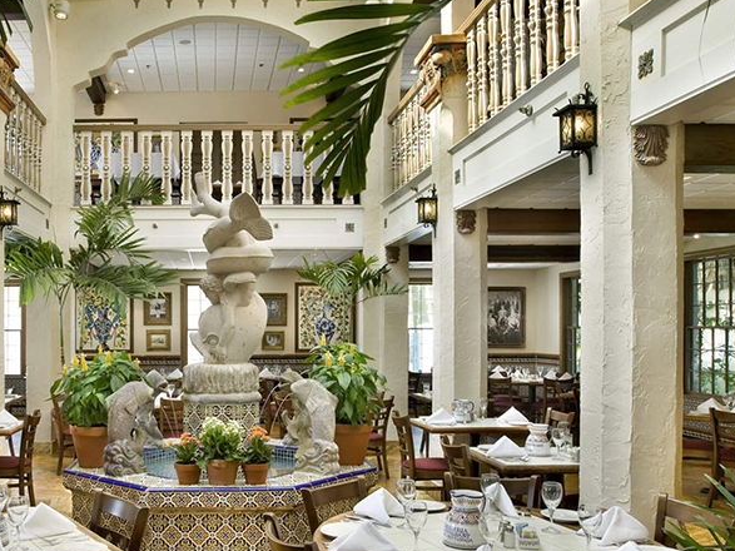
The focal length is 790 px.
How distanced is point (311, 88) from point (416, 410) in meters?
10.6

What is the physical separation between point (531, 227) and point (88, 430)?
4.61 meters

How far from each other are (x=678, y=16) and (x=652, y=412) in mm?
1958

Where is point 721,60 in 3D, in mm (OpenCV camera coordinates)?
(1487, -911, 3860)

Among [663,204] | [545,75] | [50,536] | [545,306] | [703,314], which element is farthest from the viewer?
[545,306]

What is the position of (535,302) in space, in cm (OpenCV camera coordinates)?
(297, 54, 1538)

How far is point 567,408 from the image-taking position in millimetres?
10928

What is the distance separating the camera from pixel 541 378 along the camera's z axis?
40.1 feet

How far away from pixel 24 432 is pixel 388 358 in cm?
517

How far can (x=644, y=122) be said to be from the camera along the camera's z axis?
4.51 meters

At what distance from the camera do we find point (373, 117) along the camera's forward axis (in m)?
1.91

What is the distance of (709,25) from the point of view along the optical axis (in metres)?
4.00

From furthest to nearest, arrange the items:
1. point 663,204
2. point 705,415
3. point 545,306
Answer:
point 545,306
point 705,415
point 663,204

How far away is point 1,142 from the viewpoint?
6897 mm

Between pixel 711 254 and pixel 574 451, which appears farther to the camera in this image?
pixel 711 254

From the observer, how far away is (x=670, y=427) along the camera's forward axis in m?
4.49

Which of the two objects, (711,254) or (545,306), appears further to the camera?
(545,306)

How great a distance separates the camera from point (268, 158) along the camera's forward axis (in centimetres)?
1020

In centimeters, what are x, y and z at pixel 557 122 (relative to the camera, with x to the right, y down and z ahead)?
(114, -94, 533)

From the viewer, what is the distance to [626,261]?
178 inches

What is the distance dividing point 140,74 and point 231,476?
10061 mm

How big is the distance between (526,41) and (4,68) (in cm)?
437

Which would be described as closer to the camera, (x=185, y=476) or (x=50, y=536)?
(x=50, y=536)
